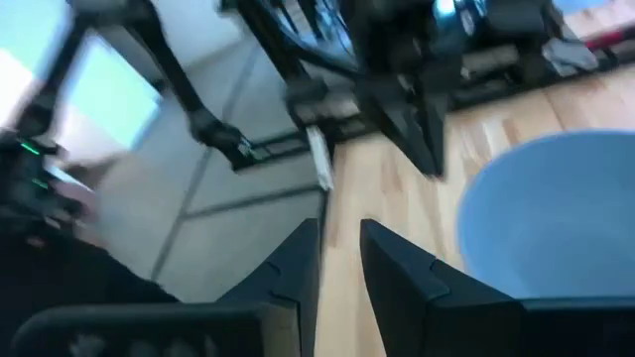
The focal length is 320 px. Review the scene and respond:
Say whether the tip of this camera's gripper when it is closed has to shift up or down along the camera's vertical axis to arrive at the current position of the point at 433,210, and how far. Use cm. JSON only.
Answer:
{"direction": "down", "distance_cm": 3.2}

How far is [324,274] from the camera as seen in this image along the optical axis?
504 mm

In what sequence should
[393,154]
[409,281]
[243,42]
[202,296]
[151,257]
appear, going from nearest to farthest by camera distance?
[409,281]
[393,154]
[202,296]
[151,257]
[243,42]

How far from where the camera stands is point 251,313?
0.034m

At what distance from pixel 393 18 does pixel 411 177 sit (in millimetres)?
355

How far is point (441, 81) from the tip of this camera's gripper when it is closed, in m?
0.156

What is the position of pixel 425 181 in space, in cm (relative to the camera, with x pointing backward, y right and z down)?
(-52.1, 17.6, 0.8)

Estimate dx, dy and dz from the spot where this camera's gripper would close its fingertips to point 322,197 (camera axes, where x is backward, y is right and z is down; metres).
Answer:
(-0.498, 0.003, 0.021)

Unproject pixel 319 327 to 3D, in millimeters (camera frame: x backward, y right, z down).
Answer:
(-453, 6, 212)

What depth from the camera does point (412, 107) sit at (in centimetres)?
22.5

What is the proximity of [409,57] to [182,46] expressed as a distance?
4.261 meters

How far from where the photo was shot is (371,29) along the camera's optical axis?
22.5 cm

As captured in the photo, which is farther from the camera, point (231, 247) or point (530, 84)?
point (231, 247)

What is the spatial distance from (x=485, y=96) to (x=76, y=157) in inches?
165.82

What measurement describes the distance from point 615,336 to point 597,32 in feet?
2.307

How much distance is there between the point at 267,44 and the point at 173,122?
343.1cm

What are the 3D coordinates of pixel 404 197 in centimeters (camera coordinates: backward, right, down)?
(-52.1, 14.3, 3.4)

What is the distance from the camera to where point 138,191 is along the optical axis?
2913mm

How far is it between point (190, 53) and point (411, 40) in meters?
4.252

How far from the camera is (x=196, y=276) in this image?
185.3 centimetres

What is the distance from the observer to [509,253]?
249mm

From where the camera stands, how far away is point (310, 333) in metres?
0.073

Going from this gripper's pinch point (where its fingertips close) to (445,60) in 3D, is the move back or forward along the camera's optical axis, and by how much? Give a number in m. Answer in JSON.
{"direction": "forward", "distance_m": 0.108}

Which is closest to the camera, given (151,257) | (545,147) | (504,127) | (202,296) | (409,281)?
(409,281)

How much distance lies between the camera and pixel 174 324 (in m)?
0.034

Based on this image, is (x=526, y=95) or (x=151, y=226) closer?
(x=526, y=95)

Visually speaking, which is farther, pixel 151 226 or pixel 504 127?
pixel 151 226
